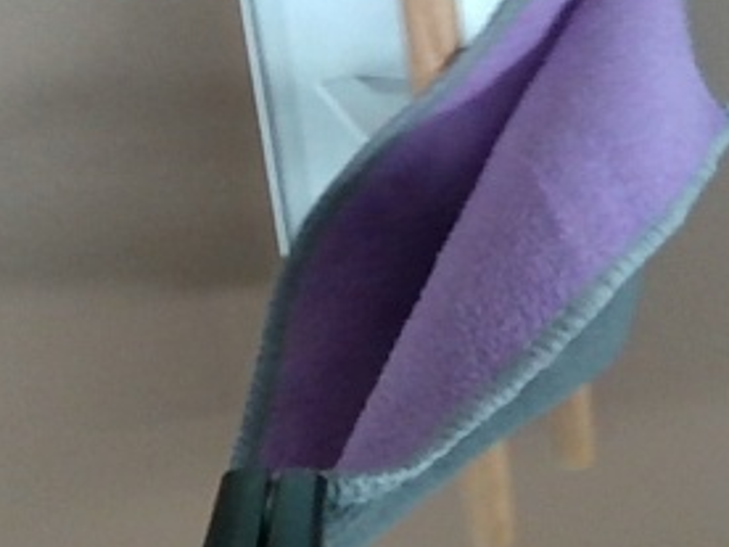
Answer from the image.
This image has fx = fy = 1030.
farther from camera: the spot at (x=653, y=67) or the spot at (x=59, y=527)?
spot at (x=59, y=527)
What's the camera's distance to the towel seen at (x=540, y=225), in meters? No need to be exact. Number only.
0.18
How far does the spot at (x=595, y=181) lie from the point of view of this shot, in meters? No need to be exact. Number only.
0.18
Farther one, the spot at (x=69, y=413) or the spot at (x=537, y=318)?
spot at (x=69, y=413)
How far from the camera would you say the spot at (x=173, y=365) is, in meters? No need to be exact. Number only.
0.43
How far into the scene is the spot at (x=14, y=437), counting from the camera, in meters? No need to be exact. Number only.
0.42
